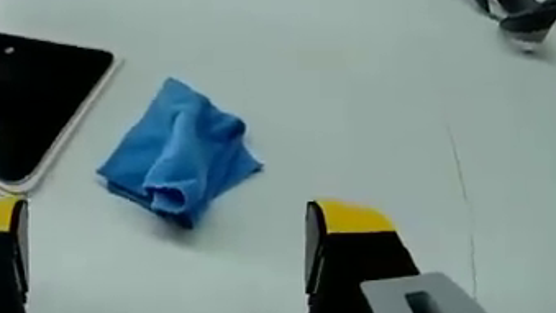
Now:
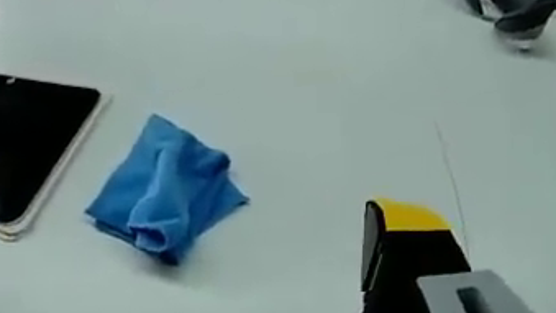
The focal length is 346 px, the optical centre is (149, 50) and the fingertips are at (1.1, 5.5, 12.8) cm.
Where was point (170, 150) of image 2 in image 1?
[189, 113]
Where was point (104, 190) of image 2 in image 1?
[117, 151]
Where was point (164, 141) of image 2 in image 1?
[181, 104]
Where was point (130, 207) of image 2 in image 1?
[146, 167]
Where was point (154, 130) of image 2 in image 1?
[169, 93]
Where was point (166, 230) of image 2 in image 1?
[185, 190]
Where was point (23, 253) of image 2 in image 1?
[30, 213]
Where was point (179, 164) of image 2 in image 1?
[197, 127]
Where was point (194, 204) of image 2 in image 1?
[210, 167]
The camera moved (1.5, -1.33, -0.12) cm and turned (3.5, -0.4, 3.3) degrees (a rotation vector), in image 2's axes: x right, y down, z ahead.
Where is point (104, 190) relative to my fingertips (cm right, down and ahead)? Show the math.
Same point in image 1: (117, 151)
Lens distortion: too large to triangulate
Estimated depth ≈ 22.1 cm
Right of the camera ≈ -3.1 cm
Down from the camera ≈ 9.6 cm
Offset = (right, down, depth) - fingertips = (-3.1, 9.6, 22.1) - (1.1, 5.5, 12.8) = (-4.2, 4.1, 9.3) cm
Is that point where the fingertips would close? no
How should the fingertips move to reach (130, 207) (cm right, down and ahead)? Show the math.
Same point in image 1: (146, 167)
Lens distortion: too large to triangulate
Estimated depth ≈ 20.6 cm
Right of the camera ≈ -1.3 cm
Down from the camera ≈ 10.1 cm
Offset = (right, down, depth) - fingertips = (-1.3, 10.1, 20.6) - (1.1, 5.5, 12.8) = (-2.4, 4.6, 7.8) cm
Is that point where the fingertips would close? no
